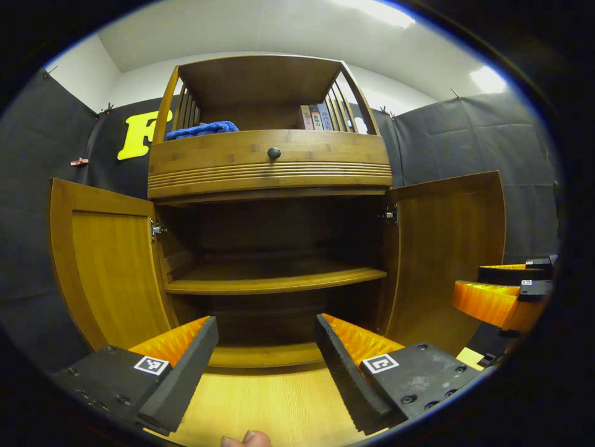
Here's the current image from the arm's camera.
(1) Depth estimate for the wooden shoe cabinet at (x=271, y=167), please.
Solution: 40.6cm or so.
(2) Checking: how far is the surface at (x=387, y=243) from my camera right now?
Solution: Looks like 46.6cm.
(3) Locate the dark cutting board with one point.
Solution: I can't see the dark cutting board here.
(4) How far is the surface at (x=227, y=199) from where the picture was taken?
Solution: About 39.9cm.
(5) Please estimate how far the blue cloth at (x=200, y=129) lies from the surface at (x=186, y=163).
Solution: I get 14.0cm.
